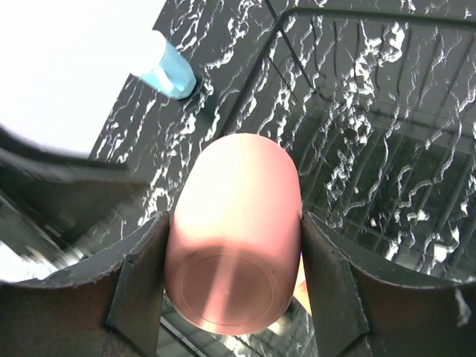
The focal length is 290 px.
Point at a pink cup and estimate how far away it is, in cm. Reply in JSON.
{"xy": [234, 230], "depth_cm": 11.2}
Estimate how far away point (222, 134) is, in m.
0.518
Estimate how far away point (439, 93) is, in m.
0.384
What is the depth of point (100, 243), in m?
0.589
